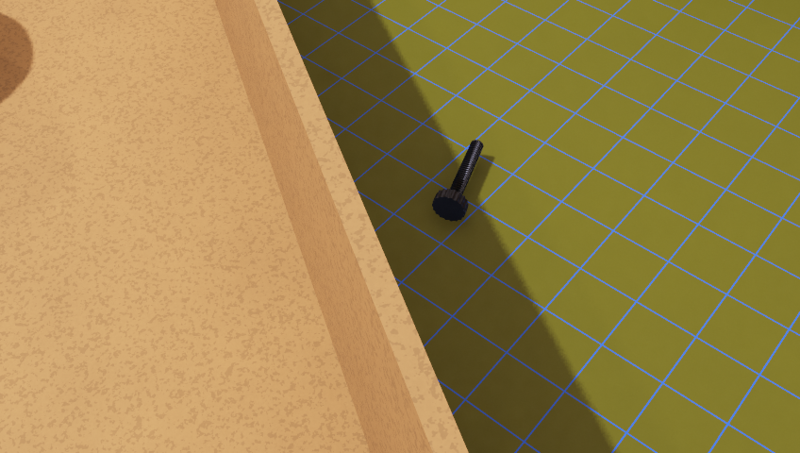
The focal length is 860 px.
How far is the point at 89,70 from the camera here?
0.279 meters

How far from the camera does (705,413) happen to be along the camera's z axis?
0.662 feet

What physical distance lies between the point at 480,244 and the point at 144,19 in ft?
0.483

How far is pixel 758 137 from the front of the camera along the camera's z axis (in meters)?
0.261

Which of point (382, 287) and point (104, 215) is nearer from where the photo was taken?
point (382, 287)

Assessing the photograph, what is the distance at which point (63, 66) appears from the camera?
281 mm

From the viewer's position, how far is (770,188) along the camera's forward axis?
9.74 inches

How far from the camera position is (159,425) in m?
0.198

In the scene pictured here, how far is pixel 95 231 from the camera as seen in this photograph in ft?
0.772

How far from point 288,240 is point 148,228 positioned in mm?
39

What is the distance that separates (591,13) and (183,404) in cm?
19.3

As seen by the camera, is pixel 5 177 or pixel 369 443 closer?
pixel 369 443

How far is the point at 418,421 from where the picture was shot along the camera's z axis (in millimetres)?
121

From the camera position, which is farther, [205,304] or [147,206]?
[147,206]

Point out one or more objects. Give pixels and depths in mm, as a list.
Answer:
- bolt [453,197]: 234 mm

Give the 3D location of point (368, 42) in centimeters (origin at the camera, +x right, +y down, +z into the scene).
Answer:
(-1.1, -6.2, 29.2)

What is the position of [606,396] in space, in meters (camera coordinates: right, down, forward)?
(0.049, 0.040, 0.205)
